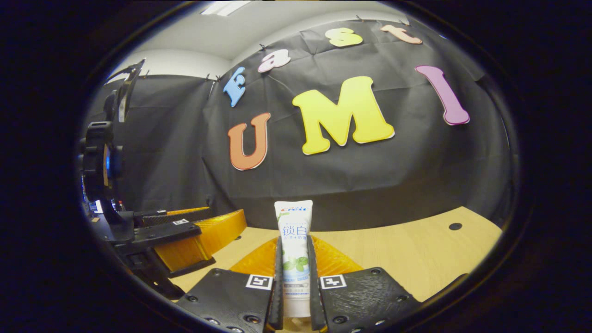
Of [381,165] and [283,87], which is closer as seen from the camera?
[381,165]

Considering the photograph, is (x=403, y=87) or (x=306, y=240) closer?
(x=306, y=240)

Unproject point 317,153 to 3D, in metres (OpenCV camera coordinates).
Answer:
(0.073, -0.070, 0.559)

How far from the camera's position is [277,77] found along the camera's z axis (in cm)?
67.0

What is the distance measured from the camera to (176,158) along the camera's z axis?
815 mm

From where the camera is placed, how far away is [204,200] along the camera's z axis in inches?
36.04

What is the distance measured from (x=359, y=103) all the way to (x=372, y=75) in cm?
17.7

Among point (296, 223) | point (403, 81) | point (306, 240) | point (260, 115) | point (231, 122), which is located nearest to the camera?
point (306, 240)

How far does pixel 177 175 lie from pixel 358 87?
121.8 cm

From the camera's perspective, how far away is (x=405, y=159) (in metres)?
0.39

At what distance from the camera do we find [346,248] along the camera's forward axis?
0.36 m

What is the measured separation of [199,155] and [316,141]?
0.90 metres

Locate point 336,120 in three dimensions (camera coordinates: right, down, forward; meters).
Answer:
(0.143, -0.213, 0.518)

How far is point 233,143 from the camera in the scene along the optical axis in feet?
2.69

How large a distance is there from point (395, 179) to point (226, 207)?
2.942ft

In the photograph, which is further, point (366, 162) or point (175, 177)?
point (175, 177)

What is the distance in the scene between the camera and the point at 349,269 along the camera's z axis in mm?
69

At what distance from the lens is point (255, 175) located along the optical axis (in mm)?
713

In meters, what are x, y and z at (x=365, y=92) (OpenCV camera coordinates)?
(0.253, -0.330, 0.447)

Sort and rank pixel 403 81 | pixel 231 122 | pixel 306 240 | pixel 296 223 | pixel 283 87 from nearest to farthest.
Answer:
pixel 306 240
pixel 296 223
pixel 403 81
pixel 283 87
pixel 231 122

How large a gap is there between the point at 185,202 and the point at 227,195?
0.39 metres

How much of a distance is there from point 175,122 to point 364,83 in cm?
127.1

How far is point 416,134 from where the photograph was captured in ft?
1.16
